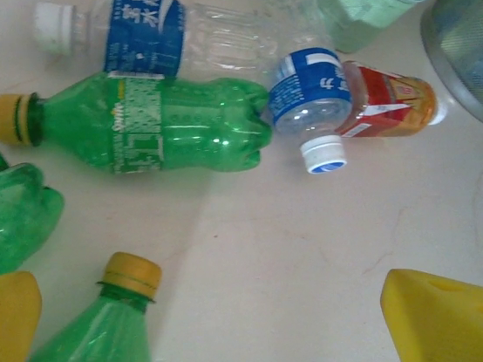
### If the long green bottle located at 160,122 were knocked directly away from the shorter blue-labelled bottle located at 309,96, would it slide toward the right or left edge of the picture?
a: left
b: right
a: left

### After a quarter turn clockwise of the image, which of the yellow-capped green bottle located at 108,327 or the shorter blue-labelled bottle located at 309,96 lies closer to the left edge?
a: the yellow-capped green bottle
b: the shorter blue-labelled bottle
a: the yellow-capped green bottle

### A list sorted from nearest to farthest from the camera puts the red-labelled bottle located at 383,100 before the yellow-capped green bottle located at 108,327. Is that order wrong or correct?
a: correct
b: wrong
b: wrong

### Is it untrue that the shorter blue-labelled bottle located at 309,96 is not right of the long green bottle located at 160,122?
a: yes
b: no
a: yes

### If this photo were converted to a disparity image with closer points shown lighter, which would be darker, the long green bottle located at 160,122 or the red-labelled bottle located at 383,100?
a: the red-labelled bottle
b: the long green bottle
a: the red-labelled bottle

### If the yellow-capped green bottle located at 108,327 should be pushed toward the red-labelled bottle located at 383,100, do the fingers go on its left or right side in the camera image?
a: left
b: right
a: left

